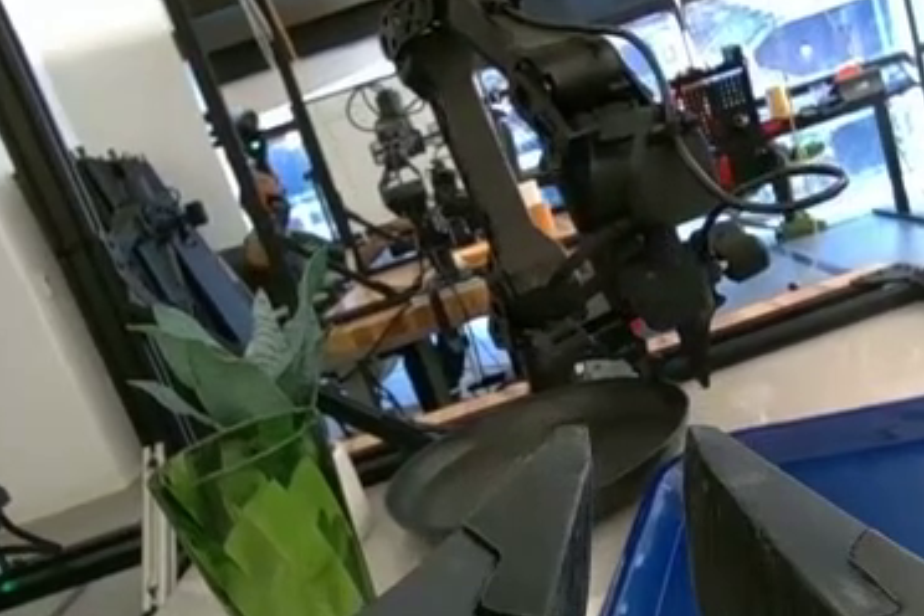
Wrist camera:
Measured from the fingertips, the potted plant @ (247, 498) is 36.5 cm away.
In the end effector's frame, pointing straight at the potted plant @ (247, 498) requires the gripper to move down.
